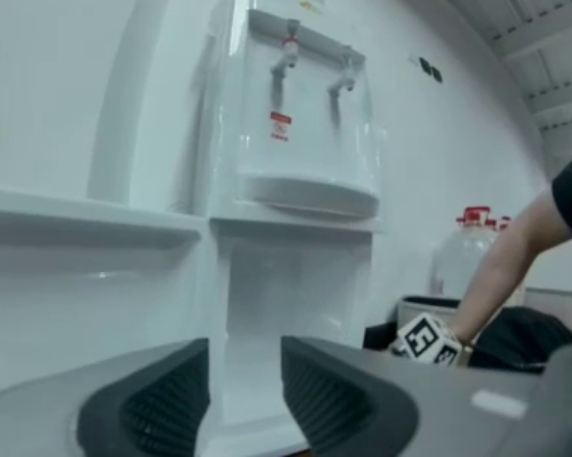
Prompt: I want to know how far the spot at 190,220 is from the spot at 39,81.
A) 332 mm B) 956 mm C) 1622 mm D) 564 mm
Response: A)

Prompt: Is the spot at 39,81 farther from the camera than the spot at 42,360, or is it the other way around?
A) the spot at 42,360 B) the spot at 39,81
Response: B)

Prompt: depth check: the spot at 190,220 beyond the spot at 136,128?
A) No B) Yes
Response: A)

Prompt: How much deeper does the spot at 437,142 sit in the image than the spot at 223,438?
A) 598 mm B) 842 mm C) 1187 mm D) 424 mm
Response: B)

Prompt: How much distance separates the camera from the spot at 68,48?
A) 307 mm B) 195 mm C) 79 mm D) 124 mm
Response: B)

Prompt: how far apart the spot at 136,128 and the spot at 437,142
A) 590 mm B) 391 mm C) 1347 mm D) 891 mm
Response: C)

